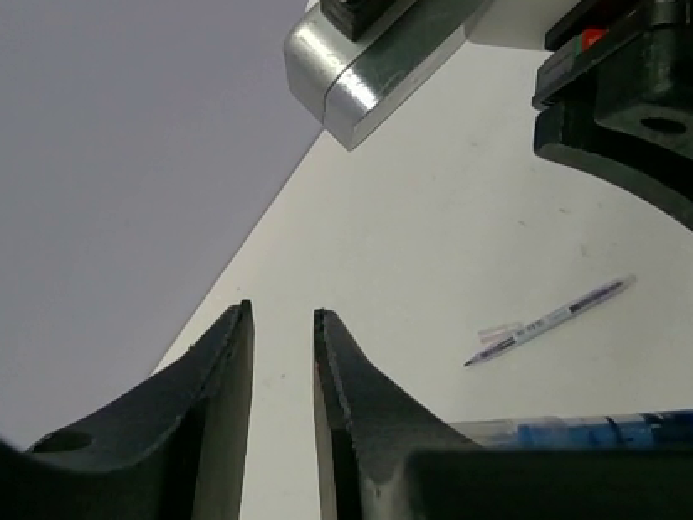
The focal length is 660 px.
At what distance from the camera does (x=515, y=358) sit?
531 mm

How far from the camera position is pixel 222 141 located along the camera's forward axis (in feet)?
2.293

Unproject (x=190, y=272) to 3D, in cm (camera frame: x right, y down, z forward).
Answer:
(-17.1, 1.4, 71.2)

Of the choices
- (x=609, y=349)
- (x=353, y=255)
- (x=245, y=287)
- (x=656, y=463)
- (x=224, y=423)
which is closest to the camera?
(x=656, y=463)

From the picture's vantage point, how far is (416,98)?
756 mm

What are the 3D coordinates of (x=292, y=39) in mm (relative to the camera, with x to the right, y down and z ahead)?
(-11, -43, 127)

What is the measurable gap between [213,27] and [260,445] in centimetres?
41.2

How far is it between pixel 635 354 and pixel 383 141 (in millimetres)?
363

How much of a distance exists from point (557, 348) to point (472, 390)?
0.074m

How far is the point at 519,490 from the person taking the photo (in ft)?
0.114

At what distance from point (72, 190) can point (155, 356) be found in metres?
0.209

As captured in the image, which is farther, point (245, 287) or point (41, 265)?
point (245, 287)

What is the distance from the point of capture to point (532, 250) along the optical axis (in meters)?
0.578

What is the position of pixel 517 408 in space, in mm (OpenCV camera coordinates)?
(130, 113, 509)

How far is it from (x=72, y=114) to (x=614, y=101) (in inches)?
21.52

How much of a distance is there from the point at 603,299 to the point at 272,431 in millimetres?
303

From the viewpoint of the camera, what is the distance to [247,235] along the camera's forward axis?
0.758 meters

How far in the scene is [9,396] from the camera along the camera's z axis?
593mm

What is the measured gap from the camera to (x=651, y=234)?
538 millimetres

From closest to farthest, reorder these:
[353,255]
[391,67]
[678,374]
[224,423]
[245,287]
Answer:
[224,423], [391,67], [678,374], [353,255], [245,287]

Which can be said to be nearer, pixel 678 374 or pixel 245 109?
pixel 678 374

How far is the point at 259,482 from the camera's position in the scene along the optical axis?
572mm

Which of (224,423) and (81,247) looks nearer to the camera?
(224,423)
